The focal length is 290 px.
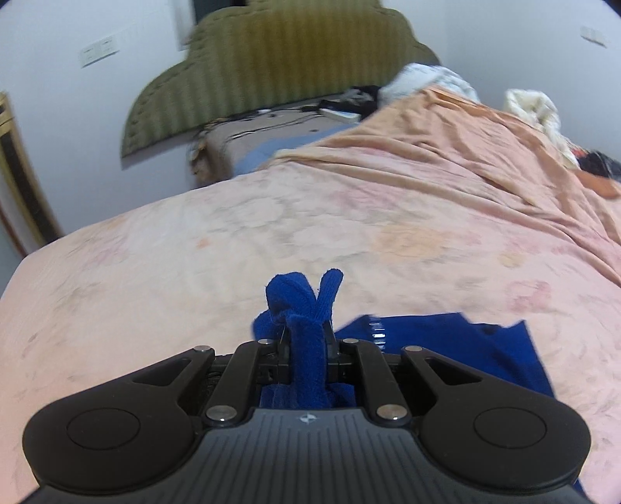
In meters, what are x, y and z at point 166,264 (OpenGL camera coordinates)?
(-0.212, -0.013, -0.405)

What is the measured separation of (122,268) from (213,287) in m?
0.191

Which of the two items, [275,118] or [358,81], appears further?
[358,81]

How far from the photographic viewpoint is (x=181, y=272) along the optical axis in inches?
15.27

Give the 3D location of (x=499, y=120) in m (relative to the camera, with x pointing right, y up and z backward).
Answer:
(0.483, 0.338, -0.546)

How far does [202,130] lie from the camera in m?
1.176

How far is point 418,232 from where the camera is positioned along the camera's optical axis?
1.304 ft

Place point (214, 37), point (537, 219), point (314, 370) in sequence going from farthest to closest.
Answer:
point (214, 37)
point (537, 219)
point (314, 370)

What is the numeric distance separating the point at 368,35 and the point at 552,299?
1662 millimetres

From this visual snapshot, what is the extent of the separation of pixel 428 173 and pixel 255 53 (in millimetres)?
1098

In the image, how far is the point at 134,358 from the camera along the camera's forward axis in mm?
282

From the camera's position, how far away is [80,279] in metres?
0.398

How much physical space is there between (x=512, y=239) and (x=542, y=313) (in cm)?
14.2

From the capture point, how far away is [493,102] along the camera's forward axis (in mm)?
1533

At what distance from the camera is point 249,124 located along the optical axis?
1083 millimetres

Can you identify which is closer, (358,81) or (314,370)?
(314,370)

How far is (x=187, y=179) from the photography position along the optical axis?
1.310 metres

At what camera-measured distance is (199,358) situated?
83 millimetres

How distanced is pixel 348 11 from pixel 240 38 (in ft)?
2.094

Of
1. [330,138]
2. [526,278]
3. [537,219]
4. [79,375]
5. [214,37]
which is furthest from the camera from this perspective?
[214,37]

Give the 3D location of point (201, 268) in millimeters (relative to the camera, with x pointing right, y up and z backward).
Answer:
(-147, -17, -391)

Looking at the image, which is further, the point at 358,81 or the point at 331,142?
the point at 358,81

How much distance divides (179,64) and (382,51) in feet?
3.813
